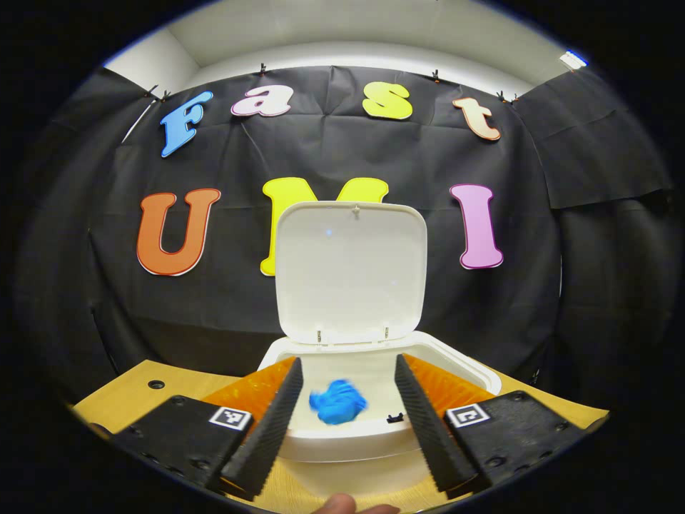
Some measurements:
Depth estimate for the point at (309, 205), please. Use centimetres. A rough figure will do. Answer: around 25 cm
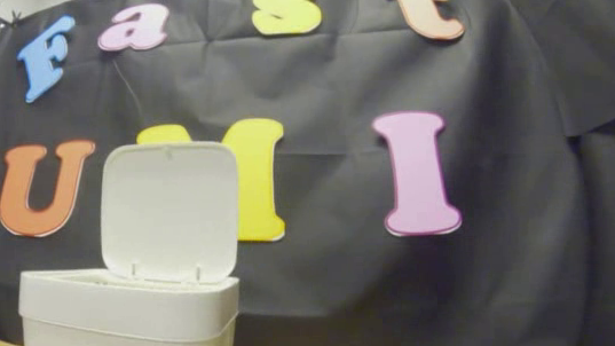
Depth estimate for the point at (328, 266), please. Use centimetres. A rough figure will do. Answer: around 71 cm
